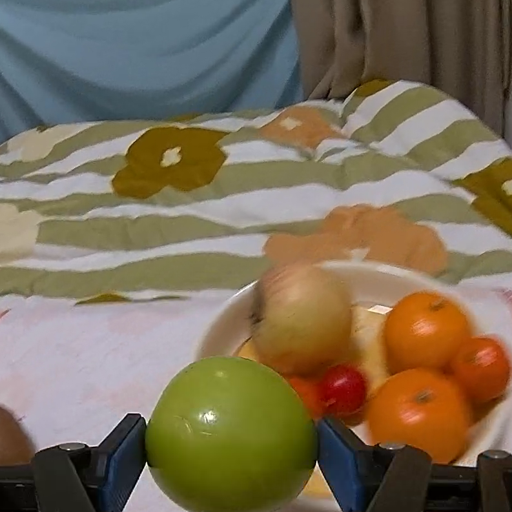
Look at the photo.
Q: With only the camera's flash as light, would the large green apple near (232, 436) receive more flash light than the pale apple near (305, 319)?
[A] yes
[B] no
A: [A] yes
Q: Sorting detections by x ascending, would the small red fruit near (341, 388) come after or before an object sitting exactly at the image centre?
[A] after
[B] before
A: [A] after
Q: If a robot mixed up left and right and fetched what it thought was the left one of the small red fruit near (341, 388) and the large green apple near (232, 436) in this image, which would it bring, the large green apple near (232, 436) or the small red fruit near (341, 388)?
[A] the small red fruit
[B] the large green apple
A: [A] the small red fruit
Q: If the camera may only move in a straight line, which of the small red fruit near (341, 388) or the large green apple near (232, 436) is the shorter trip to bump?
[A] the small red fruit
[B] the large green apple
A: [B] the large green apple
